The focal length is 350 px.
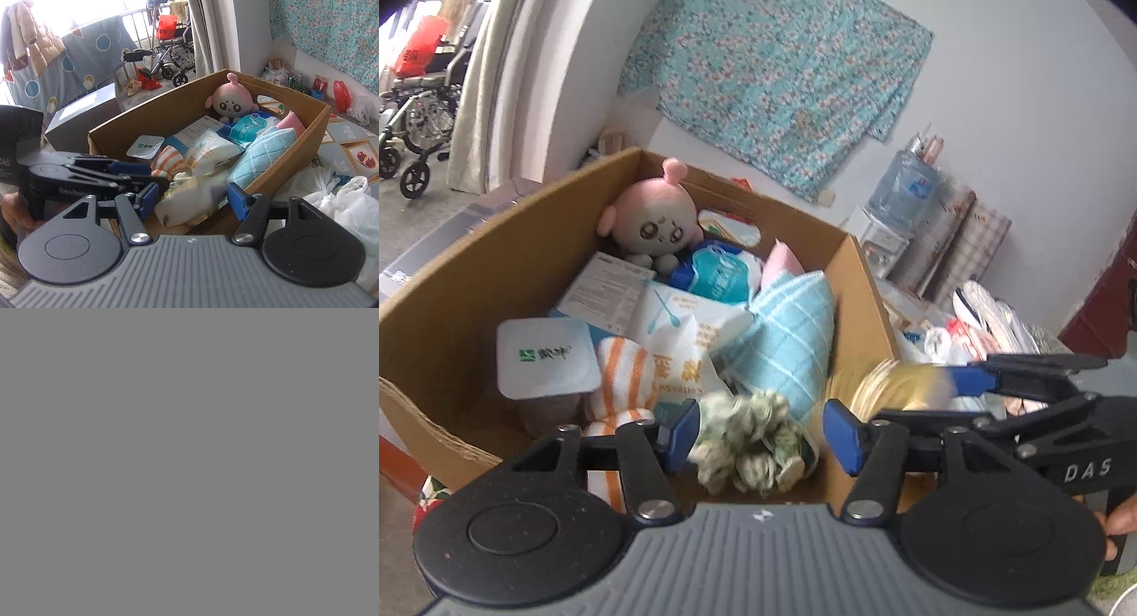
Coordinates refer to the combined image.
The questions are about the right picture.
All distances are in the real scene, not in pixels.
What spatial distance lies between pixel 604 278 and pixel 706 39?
5.459 ft

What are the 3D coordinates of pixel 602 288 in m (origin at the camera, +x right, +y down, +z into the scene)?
(-0.144, -0.031, 0.292)

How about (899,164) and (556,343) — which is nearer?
(556,343)

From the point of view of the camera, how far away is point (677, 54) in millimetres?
1329

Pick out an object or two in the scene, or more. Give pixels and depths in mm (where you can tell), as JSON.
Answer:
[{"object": "gold tissue pack", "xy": [891, 384]}, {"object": "pink plush doll", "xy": [659, 222], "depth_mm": 354}, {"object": "orange-striped cloth", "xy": [625, 374], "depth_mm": 197}, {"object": "water bottle", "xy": [905, 185]}, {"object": "green scrunchie", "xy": [753, 440], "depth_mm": 199}, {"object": "light blue towel", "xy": [786, 341], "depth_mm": 293}]

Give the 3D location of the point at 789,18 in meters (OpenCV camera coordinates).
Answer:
(0.127, -1.471, 1.242)

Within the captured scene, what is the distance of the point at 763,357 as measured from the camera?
0.291 meters

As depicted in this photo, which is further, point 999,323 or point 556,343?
point 999,323

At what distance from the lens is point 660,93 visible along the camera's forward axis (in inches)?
56.74

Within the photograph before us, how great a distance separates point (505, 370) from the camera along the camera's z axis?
0.154m

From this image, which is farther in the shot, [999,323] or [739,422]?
[999,323]

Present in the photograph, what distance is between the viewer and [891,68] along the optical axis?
137.0cm

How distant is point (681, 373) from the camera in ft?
0.797

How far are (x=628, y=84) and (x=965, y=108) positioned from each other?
178.4 centimetres

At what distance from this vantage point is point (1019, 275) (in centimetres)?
198.7

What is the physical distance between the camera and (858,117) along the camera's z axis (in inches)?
60.85

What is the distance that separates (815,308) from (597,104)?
64.24 inches

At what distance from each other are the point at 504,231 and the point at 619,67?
1730 millimetres
